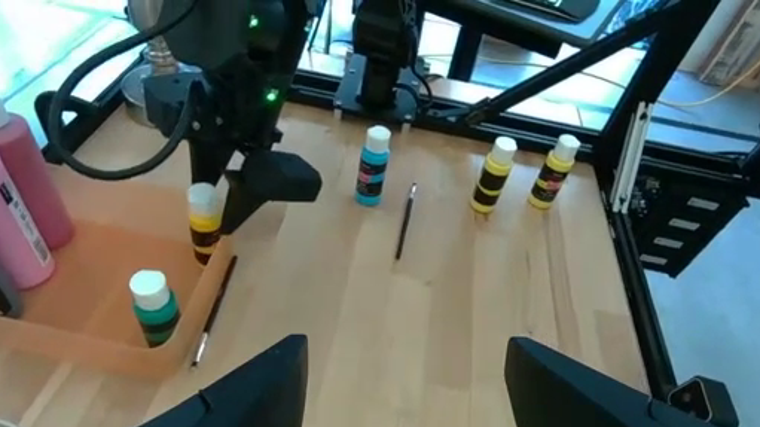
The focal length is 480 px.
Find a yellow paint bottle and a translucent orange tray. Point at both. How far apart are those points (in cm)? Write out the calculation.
Yellow paint bottle: at (497, 165), depth ≈ 58.5 cm
Translucent orange tray: at (121, 213), depth ≈ 55.0 cm
Gap in the image plane ≈ 44.6 cm
Depth gap = 58.5 - 55.0 = 3.5 cm
Total distance = sqrt(gap in the image plane^2 + depth gap^2) = sqrt(44.6^2 + 3.5^2) = 44.7 cm
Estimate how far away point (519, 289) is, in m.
0.56
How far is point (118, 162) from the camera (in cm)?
61.2
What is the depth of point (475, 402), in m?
0.46
